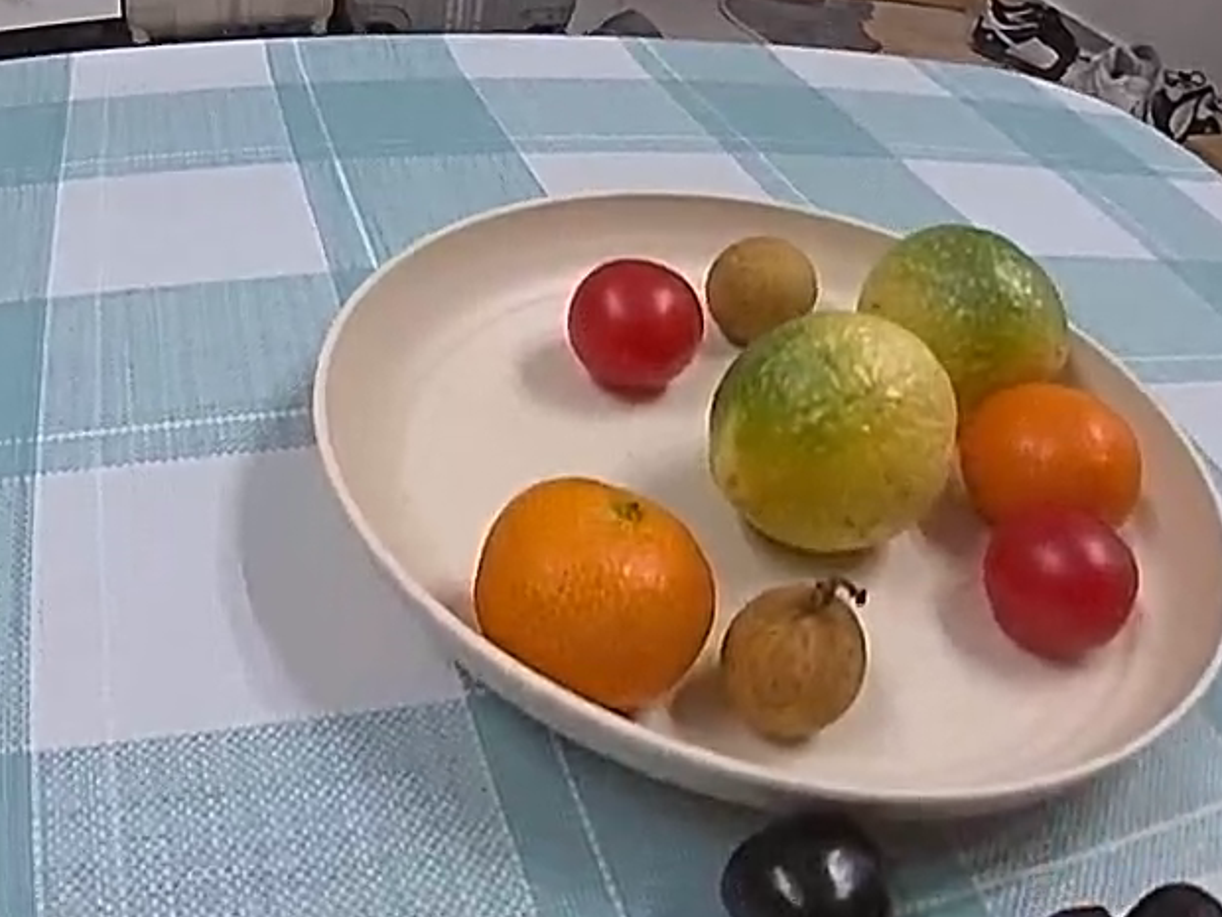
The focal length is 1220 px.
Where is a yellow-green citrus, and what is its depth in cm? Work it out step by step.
Position in the image: (830, 446)
Edge pixels: (710, 433), (954, 433)
Apparent span = 954 - 710 = 244 px
Real span: about 5.9 cm
Depth = focal length * real span / apparent span = 1220 * 5.9 / 244 = 29.5 cm
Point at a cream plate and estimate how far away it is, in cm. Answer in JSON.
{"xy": [446, 401], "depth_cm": 33.6}
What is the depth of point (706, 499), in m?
0.32
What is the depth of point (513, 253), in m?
0.37
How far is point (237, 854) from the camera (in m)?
0.23
